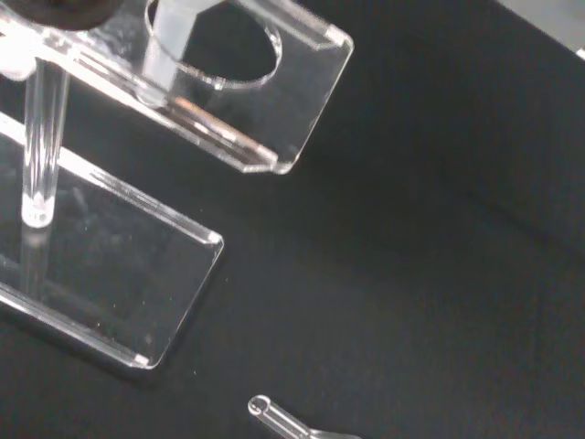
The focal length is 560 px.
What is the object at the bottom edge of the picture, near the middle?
a clear glass or plastic tube-like piece
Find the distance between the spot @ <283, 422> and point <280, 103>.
205 millimetres.
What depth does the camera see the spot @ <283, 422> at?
318 millimetres.
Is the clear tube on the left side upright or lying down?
upright
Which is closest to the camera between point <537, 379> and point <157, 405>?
Point <157, 405>.
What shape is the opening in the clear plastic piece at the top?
round
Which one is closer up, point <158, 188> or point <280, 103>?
Point <280, 103>.
